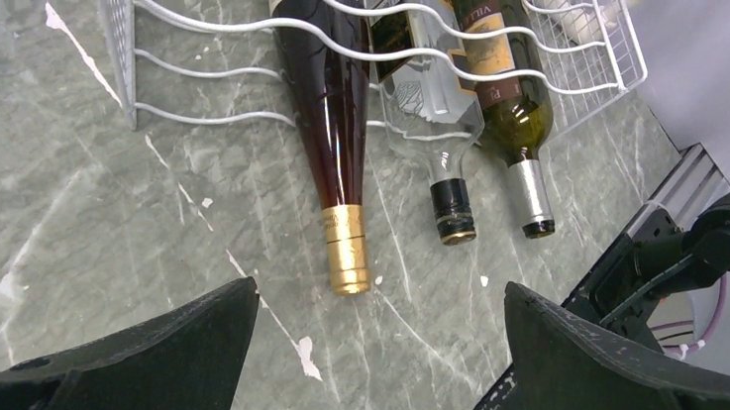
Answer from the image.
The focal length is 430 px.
- From the camera's view, is it false that the bottle @ (326, 78) is to the right of the gripper?
- yes
- If the gripper needs to retreat from the bottle @ (326, 78), does it go left or right from the camera's viewpoint?
- right
